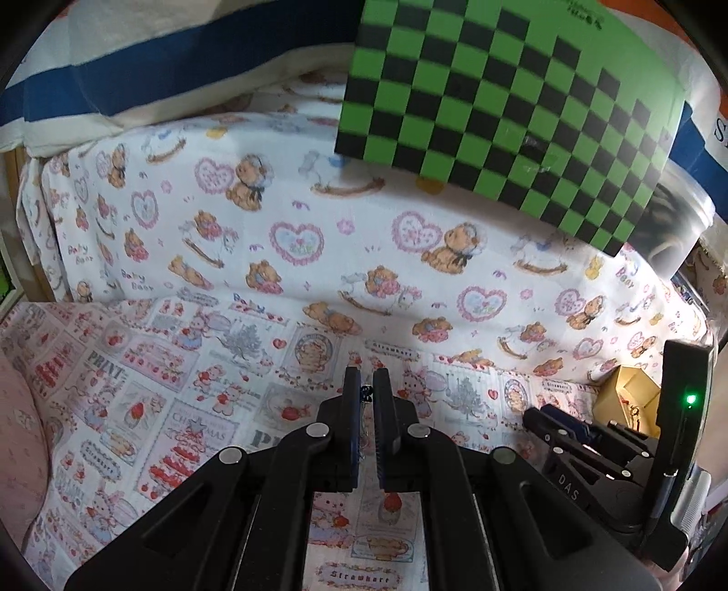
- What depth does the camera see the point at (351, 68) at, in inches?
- The camera is 3.3 in from the point at (351, 68).
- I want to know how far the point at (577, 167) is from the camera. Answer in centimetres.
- Estimated at 9.1 cm.
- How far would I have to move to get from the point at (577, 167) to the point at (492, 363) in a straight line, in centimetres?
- Approximately 17.8 cm.
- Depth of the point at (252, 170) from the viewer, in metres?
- The depth is 0.142 m.
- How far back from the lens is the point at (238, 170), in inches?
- It's about 5.6 in away.
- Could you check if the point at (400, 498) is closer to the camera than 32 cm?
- yes
